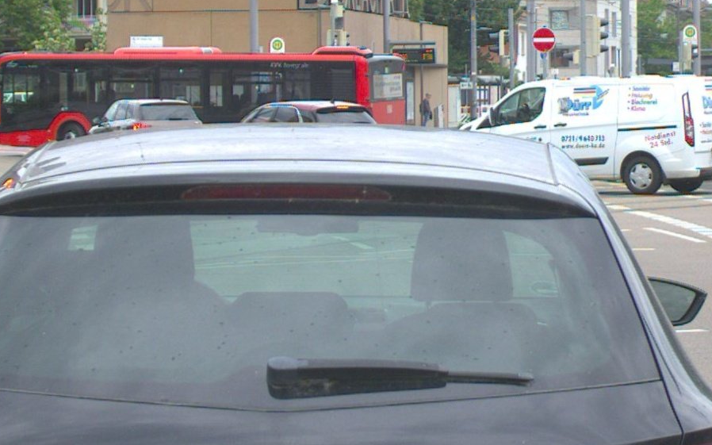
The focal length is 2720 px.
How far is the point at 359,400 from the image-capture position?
4336 millimetres

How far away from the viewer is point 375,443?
4.27 meters

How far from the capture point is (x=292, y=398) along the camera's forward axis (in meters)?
4.28

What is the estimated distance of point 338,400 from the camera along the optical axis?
433 centimetres

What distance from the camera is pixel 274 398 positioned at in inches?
170

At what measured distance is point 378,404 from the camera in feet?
14.2

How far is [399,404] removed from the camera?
434 cm

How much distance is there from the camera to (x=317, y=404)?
4275 mm

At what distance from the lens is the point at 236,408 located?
171 inches
